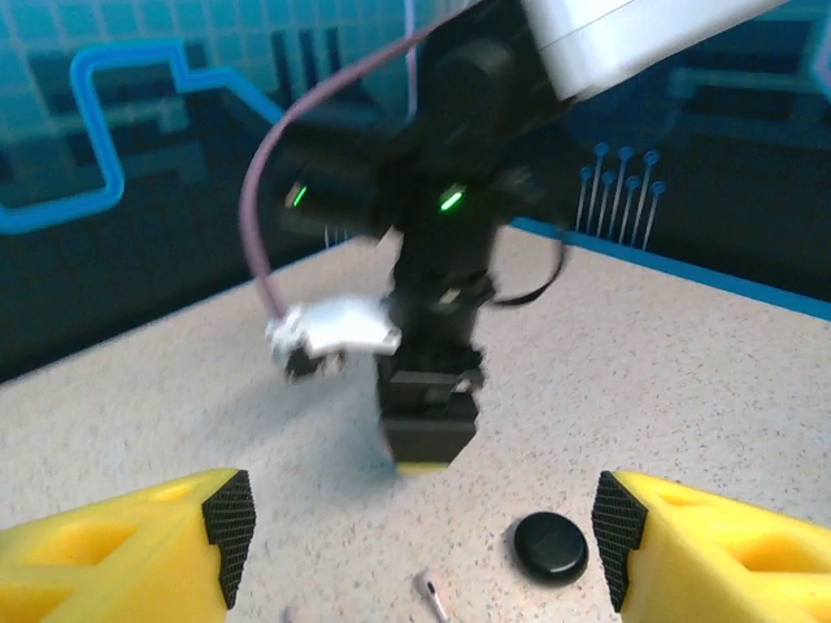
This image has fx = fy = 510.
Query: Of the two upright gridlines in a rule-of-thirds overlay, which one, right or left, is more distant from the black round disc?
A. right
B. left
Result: B
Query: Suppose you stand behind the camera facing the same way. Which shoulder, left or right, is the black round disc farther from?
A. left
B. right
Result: A
